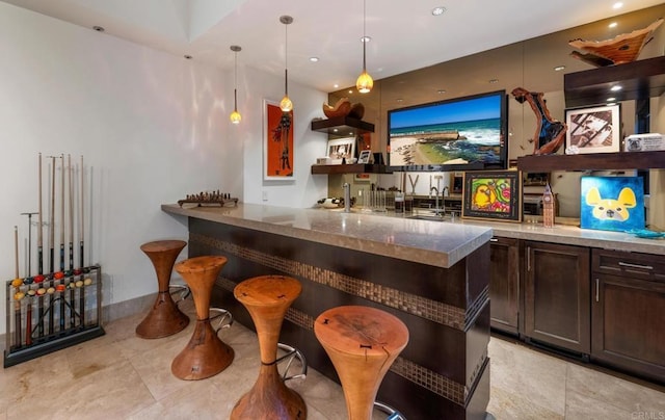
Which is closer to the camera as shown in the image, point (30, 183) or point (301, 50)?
point (30, 183)

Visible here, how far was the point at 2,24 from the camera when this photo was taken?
2.42 metres

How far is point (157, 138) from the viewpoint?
3332 millimetres

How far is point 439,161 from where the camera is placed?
362cm

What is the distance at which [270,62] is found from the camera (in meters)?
3.59

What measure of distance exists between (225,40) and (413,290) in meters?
3.00

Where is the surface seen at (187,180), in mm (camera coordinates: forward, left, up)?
(3625, 1761, 360)

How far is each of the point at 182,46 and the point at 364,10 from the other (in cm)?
199

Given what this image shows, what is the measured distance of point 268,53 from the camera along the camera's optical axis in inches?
131

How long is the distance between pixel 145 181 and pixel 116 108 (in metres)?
0.77

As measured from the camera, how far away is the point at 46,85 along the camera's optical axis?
8.62 feet

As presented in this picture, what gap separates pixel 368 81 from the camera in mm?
2207

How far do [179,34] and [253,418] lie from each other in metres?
3.41

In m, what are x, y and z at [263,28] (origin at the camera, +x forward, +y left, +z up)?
(2.80, 0.65, 1.70)

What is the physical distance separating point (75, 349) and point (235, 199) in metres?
1.93

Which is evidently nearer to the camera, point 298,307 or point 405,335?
point 405,335

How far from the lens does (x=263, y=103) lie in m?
3.85

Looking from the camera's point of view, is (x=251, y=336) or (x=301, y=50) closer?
(x=251, y=336)

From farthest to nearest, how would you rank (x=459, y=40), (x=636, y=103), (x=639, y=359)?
(x=459, y=40), (x=636, y=103), (x=639, y=359)

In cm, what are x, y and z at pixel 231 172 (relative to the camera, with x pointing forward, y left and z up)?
(391, 133, 50)

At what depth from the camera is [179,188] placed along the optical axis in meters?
3.56

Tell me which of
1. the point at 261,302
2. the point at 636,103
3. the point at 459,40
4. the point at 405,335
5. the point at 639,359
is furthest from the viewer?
the point at 459,40

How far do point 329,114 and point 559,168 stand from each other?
9.07 feet
